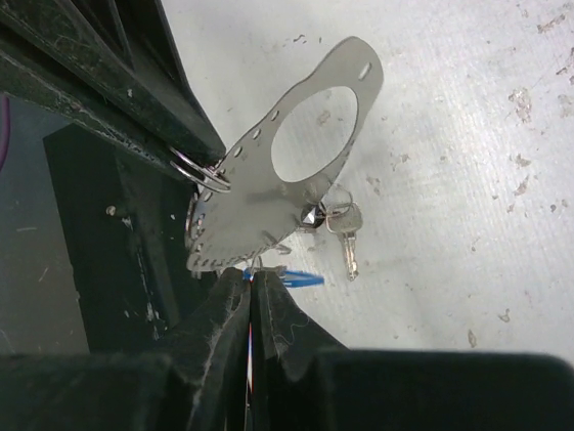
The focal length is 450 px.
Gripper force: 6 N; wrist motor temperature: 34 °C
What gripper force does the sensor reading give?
6 N
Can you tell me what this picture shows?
A black gripper is over a worn pale surface, where a silver key lies beside a flat grey plate with a large hole in it.
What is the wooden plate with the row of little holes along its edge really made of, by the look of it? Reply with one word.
Metal
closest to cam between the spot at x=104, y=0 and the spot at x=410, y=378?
the spot at x=410, y=378
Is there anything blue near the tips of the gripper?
Yes, a blue piece.
